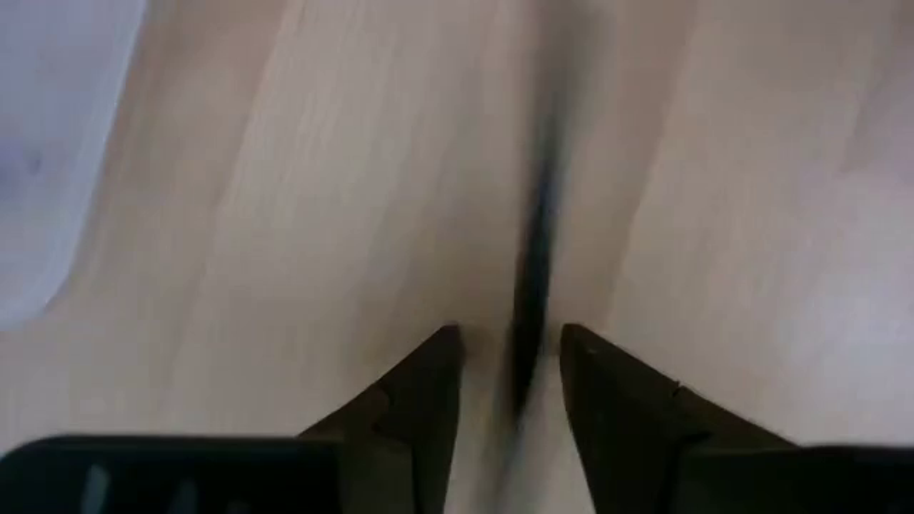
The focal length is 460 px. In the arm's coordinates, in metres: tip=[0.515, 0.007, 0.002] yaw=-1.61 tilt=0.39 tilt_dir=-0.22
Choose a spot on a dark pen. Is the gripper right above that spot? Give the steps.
Dark pen: pixel (536, 244)
Going straight down, the gripper lands at: (503, 342)
Offset right in the picture: about 0.007 m
Offset up in the picture: about 0.022 m
Picture right, in the arm's axes = (cos(yaw), sin(yaw)) = (cos(-1.61), sin(-1.61)) = (-0.039, -0.999)
Picture up, in the arm's axes = (-sin(yaw), cos(yaw)) = (0.999, -0.039)
Move = offset right * picture right + offset up * picture up = 0.007 * (-0.039, -0.999) + 0.022 * (0.999, -0.039) = (0.022, -0.008) m
Goal = tip + move = (0.515, 0.007) + (0.022, -0.008) = (0.537, -0.001) m
Length of the move = sqrt(0.022^2 + (-0.008)^2) = 0.023 m
Lined up (within 0.02 m)? 0.023 >= 0.02, so no
